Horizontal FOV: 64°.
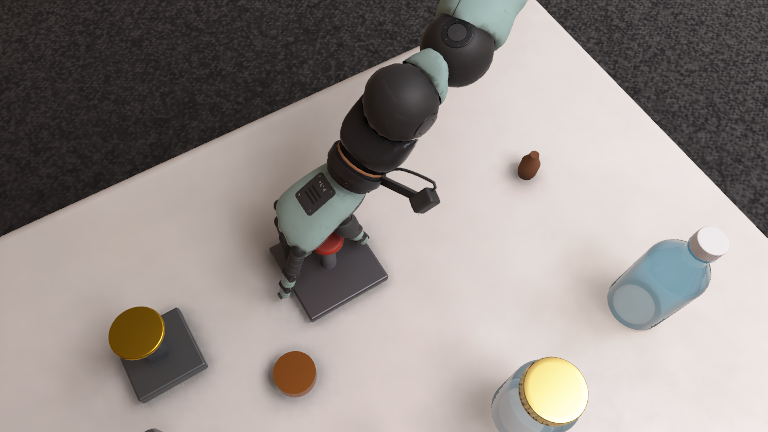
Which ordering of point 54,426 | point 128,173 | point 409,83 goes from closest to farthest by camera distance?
point 409,83, point 54,426, point 128,173

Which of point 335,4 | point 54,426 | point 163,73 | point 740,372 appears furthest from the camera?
point 335,4

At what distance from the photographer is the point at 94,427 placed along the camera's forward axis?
67.0 centimetres

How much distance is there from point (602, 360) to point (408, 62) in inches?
16.54

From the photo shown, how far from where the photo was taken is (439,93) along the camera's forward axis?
593mm

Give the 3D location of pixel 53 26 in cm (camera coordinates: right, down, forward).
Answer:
(-100.5, -57.6, 185.8)

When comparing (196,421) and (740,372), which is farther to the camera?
(740,372)

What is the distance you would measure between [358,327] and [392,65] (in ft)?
1.036

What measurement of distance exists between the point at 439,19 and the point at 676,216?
0.452 meters

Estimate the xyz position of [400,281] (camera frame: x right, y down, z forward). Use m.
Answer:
(0.021, 0.082, 0.763)

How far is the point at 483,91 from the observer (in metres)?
0.905

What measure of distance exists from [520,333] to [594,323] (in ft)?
0.308

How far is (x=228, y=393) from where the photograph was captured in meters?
0.692

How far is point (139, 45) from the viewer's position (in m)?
1.839

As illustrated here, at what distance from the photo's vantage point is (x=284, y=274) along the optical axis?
27.35 inches

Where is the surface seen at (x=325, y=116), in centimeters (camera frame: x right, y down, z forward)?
(-8.3, -14.2, 87.2)

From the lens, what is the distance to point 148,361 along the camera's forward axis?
2.254 ft

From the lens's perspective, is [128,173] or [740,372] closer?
[740,372]

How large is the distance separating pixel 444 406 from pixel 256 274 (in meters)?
0.276

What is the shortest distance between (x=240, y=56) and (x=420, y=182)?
47.14 inches

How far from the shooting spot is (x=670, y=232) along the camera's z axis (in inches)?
31.91

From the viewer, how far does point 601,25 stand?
6.421ft

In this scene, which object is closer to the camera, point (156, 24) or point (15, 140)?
point (15, 140)
